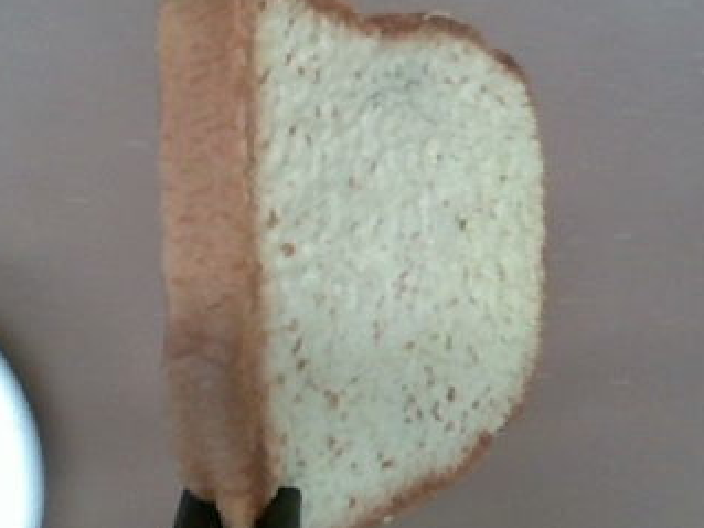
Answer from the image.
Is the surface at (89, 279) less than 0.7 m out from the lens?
Yes
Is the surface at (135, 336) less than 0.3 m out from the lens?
No
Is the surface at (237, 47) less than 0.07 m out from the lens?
No
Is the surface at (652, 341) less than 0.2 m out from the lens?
No
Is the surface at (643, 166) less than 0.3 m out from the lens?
No
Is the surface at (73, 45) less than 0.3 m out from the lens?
No
